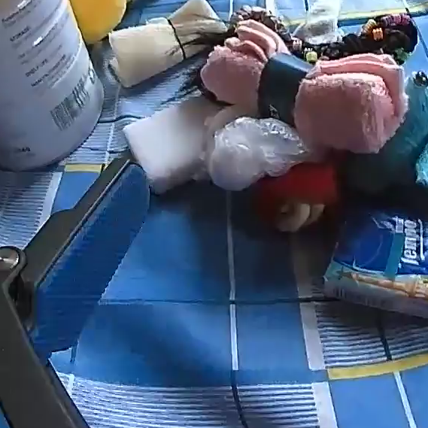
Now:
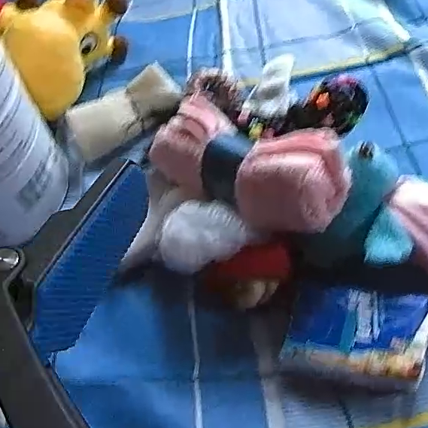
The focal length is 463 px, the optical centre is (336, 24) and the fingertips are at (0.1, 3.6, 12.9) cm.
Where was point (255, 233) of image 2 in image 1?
[311, 150]
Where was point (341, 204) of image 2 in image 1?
[396, 127]
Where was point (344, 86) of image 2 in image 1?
[398, 21]
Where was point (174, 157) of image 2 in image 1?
[231, 73]
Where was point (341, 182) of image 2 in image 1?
[399, 104]
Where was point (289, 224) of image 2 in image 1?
[345, 142]
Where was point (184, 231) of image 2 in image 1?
[240, 144]
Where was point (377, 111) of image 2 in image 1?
[419, 56]
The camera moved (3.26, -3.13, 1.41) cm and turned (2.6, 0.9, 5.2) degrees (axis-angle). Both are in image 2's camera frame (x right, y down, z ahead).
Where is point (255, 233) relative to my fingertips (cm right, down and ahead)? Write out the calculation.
Match in image 1: (311, 150)
Lens distortion: too large to triangulate
Estimated depth ~ 22.8 cm
Right of the camera ~ -4.3 cm
Down from the camera ~ 11.2 cm
From the fingertips = (right, down, depth) - fingertips = (-4.3, 11.2, 22.8) - (0.1, 3.6, 12.9) = (-4.4, 7.6, 9.9) cm
If I closed now, would that point be between the fingertips? no
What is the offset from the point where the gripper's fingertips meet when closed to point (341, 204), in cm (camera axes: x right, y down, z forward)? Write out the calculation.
Match in image 1: (396, 127)
Lens distortion: too large to triangulate
Estimated depth ~ 23.6 cm
Right of the camera ~ 0.3 cm
Down from the camera ~ 9.7 cm
From the fingertips = (right, down, depth) - fingertips = (0.3, 9.7, 23.6) - (0.1, 3.6, 12.9) = (0.2, 6.1, 10.7) cm
If I closed now, would that point be between the fingertips? no
